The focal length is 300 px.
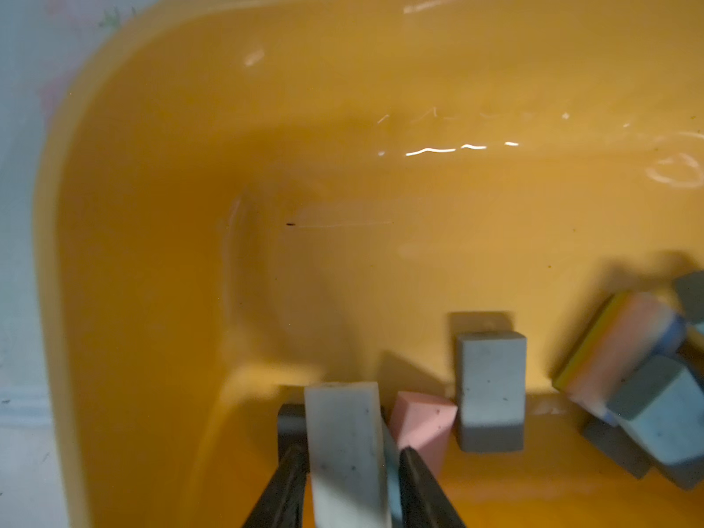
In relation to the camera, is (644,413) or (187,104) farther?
(644,413)

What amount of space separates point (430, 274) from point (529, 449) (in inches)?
3.25

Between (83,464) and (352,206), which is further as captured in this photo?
(352,206)

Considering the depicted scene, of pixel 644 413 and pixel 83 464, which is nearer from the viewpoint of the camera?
pixel 83 464

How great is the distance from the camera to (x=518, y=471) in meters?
0.122

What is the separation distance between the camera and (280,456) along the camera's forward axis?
0.391 ft

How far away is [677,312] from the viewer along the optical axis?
0.379ft

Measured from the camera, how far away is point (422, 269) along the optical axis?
0.389ft

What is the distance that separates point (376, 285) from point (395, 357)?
0.029m

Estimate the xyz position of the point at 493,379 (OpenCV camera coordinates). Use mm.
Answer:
(54, 41, 110)

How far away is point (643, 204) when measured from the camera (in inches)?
4.50

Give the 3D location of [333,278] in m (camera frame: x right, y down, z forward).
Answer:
(-0.008, 0.006, 0.120)

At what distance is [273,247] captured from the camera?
0.398 ft

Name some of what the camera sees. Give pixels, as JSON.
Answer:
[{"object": "storage box", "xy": [168, 229]}]

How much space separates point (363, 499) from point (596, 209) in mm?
130

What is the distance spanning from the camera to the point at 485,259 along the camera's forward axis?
0.118 m

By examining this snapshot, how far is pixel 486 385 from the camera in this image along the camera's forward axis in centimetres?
11.1

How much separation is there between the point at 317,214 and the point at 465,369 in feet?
0.264
